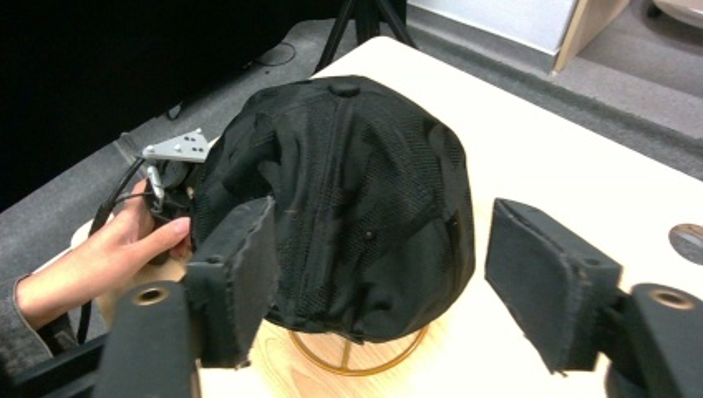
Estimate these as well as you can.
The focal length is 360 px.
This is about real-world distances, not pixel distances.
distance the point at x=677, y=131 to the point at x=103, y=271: 1.583 meters
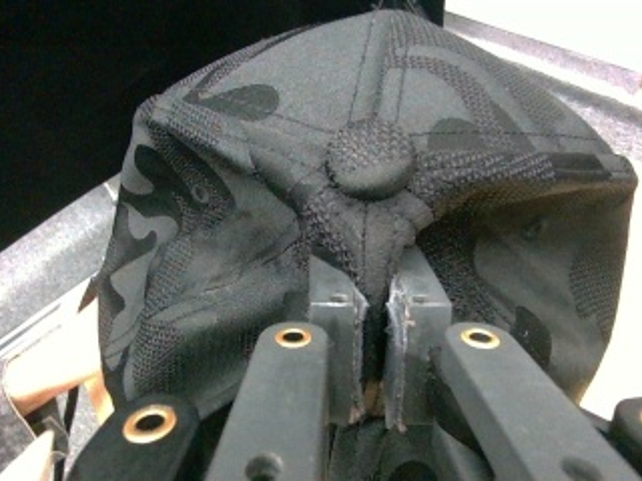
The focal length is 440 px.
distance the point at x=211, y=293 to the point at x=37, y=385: 0.335 meters
